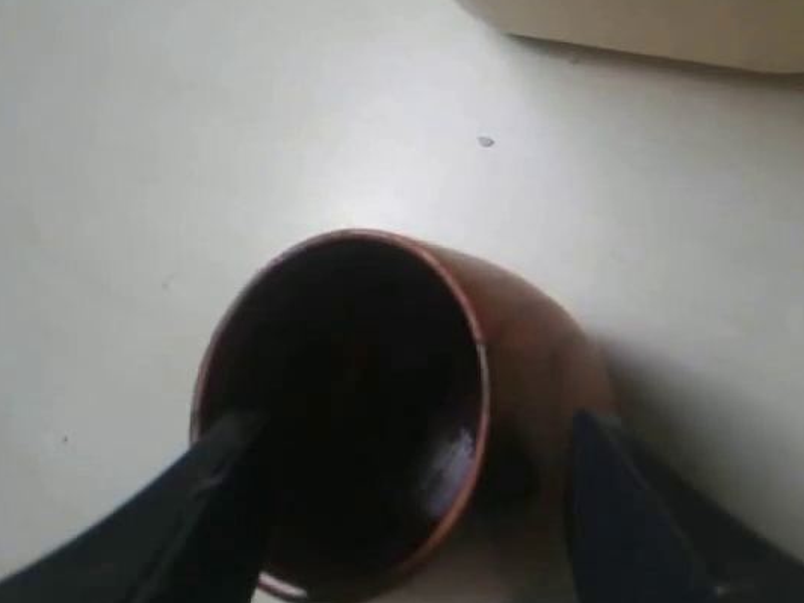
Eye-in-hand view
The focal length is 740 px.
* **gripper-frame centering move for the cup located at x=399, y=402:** 0.5 cm left, 2.8 cm down
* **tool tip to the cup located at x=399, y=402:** 7.1 cm
